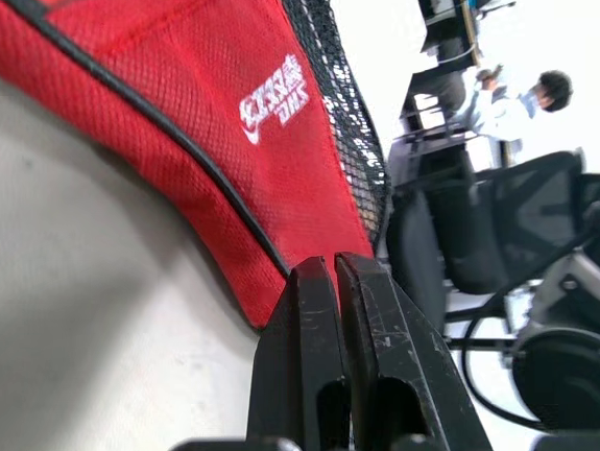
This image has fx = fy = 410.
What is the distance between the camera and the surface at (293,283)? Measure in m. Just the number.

0.080

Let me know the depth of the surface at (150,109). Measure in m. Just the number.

0.075

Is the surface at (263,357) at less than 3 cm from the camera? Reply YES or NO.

NO.

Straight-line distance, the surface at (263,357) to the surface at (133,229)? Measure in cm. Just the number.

4.9

